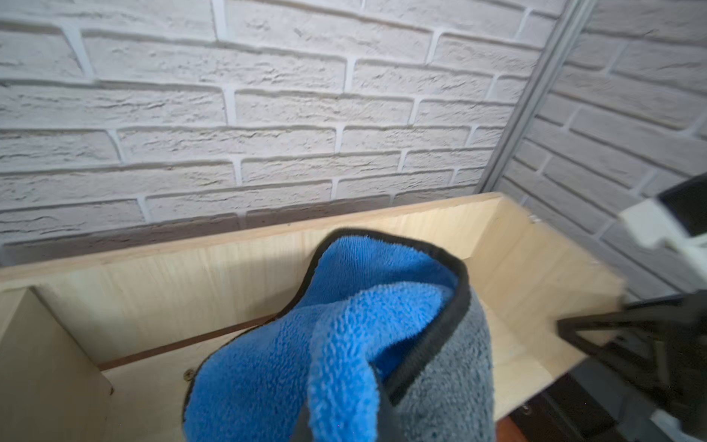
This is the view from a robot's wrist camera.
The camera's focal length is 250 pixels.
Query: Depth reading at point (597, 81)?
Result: 460 mm, roughly.
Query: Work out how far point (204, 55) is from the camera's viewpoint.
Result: Roughly 305 mm.
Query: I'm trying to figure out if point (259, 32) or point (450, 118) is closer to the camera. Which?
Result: Closer: point (259, 32)
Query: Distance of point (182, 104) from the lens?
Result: The camera is 322 mm from point (182, 104).
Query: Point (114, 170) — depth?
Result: 334 mm.
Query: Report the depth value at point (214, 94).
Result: It's 333 mm away.
